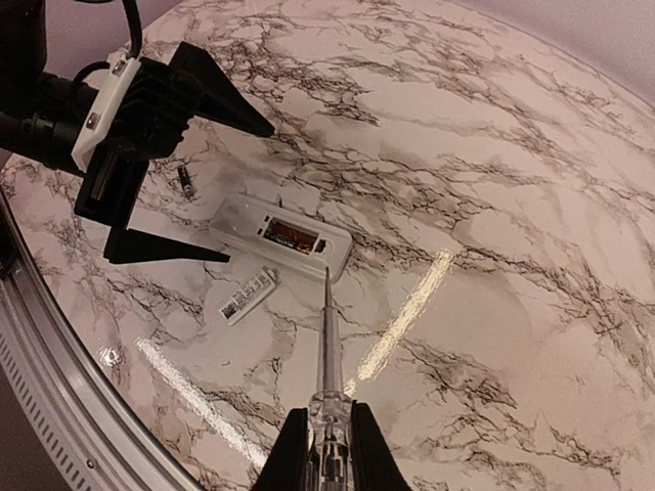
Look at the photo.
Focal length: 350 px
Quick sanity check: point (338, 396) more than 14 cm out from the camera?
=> No.
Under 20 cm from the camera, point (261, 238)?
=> No.
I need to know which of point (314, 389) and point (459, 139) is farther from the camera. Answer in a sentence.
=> My answer is point (459, 139).
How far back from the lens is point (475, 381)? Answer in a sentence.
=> It's roughly 25.1 cm from the lens.
